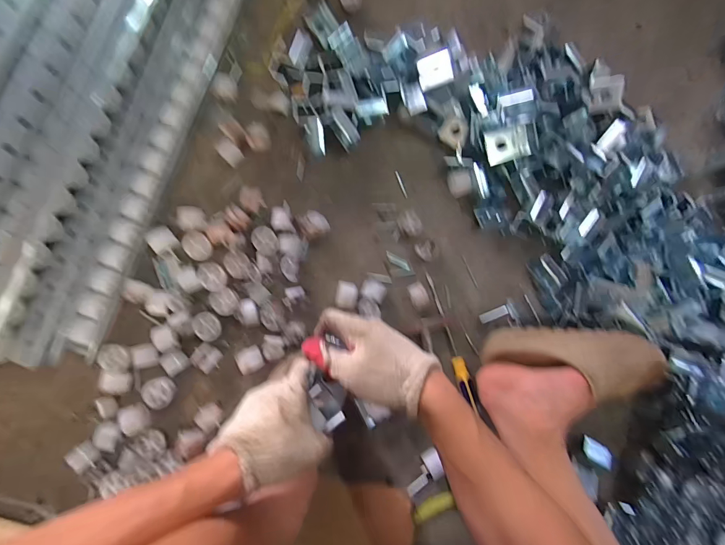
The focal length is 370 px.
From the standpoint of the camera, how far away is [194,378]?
21.34 inches

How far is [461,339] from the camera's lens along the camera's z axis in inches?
23.46

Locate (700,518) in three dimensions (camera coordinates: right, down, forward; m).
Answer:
(0.454, 0.330, 0.496)

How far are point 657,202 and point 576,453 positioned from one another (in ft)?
1.392

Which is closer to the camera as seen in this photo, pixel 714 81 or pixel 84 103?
pixel 84 103

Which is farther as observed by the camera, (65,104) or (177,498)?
(65,104)

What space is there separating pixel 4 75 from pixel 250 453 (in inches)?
20.00

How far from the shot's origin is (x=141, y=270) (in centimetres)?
52.9

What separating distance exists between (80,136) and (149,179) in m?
0.089

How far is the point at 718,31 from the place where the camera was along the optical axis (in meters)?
0.718

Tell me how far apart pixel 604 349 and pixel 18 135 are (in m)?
0.797

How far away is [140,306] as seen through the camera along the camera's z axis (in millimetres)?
528

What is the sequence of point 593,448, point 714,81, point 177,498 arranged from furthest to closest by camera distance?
point 714,81 > point 593,448 > point 177,498

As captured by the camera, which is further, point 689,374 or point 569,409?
point 689,374

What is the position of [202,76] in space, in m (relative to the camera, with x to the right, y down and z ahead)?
(-0.235, -0.288, 0.543)

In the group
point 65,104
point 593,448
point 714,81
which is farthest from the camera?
point 714,81

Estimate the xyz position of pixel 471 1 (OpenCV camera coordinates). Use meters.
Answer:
(0.195, -0.483, 0.659)

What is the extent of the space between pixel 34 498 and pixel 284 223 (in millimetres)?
516

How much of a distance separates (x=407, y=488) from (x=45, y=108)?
70.2cm

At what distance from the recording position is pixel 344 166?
23.22 inches

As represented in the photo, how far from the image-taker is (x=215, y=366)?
1.737 feet

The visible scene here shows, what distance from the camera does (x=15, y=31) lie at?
0.430 metres

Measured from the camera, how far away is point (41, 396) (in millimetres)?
513
